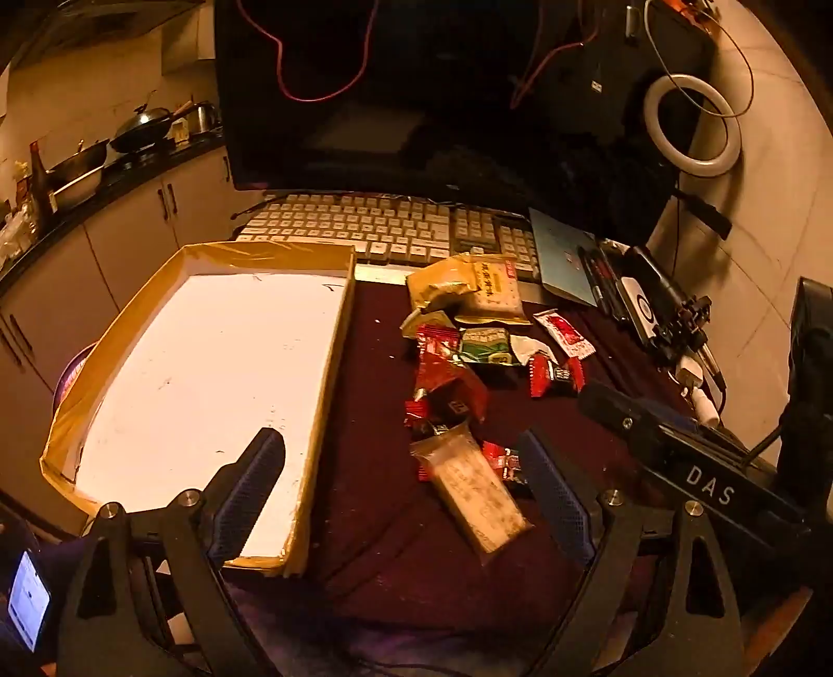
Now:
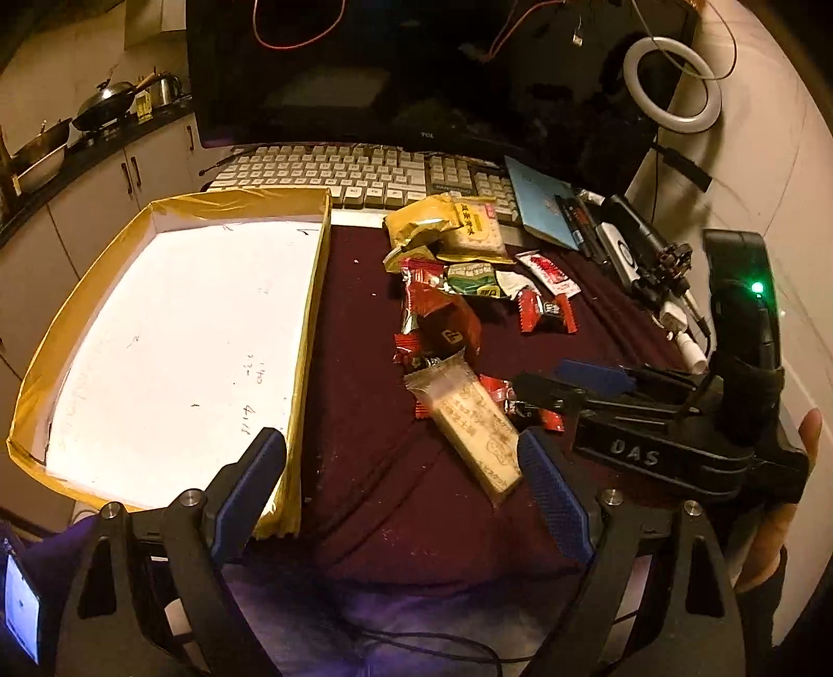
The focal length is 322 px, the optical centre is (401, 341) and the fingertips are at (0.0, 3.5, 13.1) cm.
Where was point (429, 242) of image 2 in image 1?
[448, 304]
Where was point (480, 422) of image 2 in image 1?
[477, 488]
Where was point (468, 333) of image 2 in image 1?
[474, 404]
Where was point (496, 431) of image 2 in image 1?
[492, 497]
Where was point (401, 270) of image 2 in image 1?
[417, 336]
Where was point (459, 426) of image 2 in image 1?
[456, 492]
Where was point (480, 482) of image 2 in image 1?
[471, 543]
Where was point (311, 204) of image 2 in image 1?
[336, 261]
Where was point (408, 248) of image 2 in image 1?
[427, 310]
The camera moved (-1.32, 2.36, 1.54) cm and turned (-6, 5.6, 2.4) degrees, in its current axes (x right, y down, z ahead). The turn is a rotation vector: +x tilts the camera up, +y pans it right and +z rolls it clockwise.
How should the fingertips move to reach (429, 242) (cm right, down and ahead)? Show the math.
Match in image 1: (448, 304)
Lens distortion: too large to triangulate
Depth by eye ≈ 29.7 cm
Right of the camera ≈ 2.6 cm
Down from the camera ≈ -9.5 cm
Offset = (right, down, depth) - fingertips = (2.6, -9.5, 29.7) - (0.0, 3.5, 13.1) = (2.6, -13.0, 16.6) cm
Between the fingers? no
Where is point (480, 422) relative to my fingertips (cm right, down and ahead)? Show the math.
Match in image 1: (477, 488)
Lens distortion: too large to triangulate
Depth by eye ≈ 17.4 cm
Right of the camera ≈ 4.5 cm
Down from the camera ≈ 4.5 cm
Offset = (right, down, depth) - fingertips = (4.5, 4.5, 17.4) - (0.0, 3.5, 13.1) = (4.5, 1.0, 4.3) cm
Between the fingers? no
